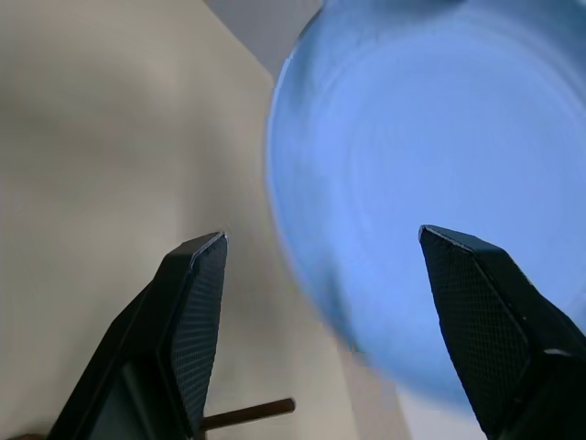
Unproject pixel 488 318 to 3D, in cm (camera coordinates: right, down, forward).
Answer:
(3.9, 1.9, 7.0)

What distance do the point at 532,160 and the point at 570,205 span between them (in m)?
0.028

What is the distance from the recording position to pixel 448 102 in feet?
0.555

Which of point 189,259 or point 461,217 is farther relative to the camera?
point 461,217

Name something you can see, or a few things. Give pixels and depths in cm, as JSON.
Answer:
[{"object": "blue plate", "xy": [430, 192], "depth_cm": 16.0}]

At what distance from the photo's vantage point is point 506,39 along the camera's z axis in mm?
174

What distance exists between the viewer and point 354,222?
155mm

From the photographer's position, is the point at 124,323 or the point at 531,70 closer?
the point at 124,323

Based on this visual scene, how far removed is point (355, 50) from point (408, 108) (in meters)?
0.036

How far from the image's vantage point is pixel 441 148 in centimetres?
16.5

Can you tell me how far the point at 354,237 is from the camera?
0.504 ft

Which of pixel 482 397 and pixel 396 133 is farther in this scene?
pixel 396 133

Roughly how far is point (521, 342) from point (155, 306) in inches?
2.51

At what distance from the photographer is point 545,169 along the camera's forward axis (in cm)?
17.1

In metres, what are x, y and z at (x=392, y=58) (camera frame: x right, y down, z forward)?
(0.049, -0.077, 0.169)

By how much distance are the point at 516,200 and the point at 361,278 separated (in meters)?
0.085

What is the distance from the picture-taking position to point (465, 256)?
0.078 metres

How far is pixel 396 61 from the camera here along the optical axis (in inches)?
6.67
